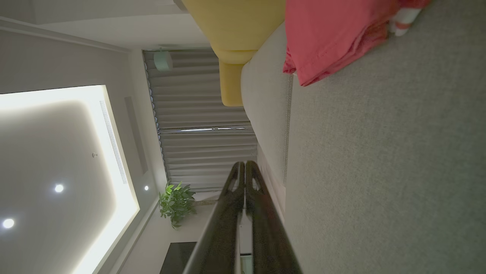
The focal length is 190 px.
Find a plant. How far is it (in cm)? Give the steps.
Location: (176, 200)
Edges: (161, 215), (191, 191)
Size in pixels = √((191 − 161)² + (215 − 191)²) = 38 px
Actual size ≈ 66.7 cm
Distance from the camera = focal length × actual size ÷ size in pixels = 190 × 66.7 ÷ 38 = 333.5 cm
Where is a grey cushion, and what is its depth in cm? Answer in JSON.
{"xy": [385, 206], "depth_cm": 13.8}
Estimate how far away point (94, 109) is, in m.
2.62
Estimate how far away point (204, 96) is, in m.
3.53
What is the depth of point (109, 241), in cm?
264.3
